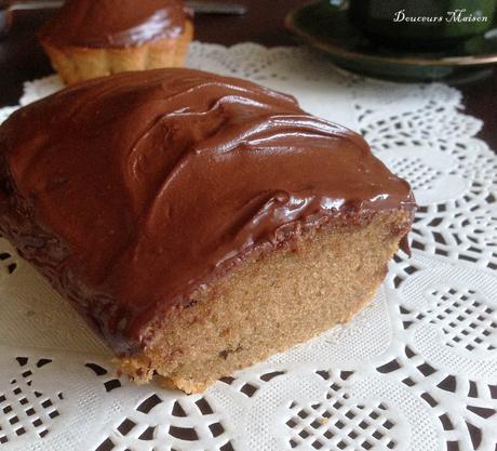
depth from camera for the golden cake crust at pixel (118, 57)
47.0 centimeters

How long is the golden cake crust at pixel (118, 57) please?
6.4 centimeters

